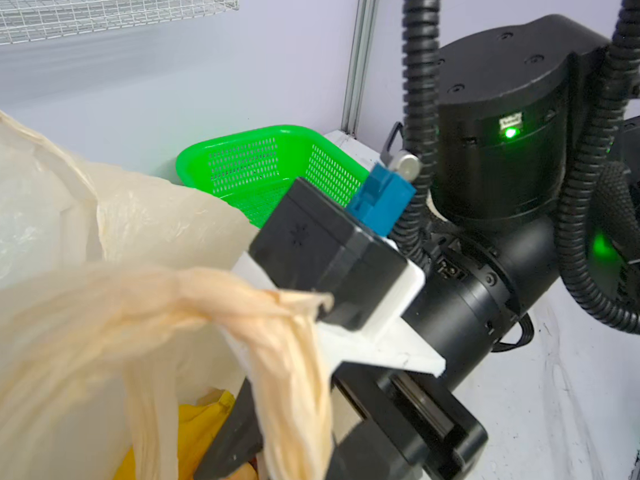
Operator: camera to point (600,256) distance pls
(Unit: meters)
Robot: 0.162 meters.
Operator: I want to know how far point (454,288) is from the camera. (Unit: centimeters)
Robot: 17.3 centimeters.
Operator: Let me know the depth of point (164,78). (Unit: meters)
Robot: 0.582 meters.
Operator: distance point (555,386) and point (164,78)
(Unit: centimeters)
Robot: 68.3 centimeters.
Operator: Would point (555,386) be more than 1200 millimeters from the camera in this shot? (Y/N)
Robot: N.
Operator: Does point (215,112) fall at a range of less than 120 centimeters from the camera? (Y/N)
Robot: Y.
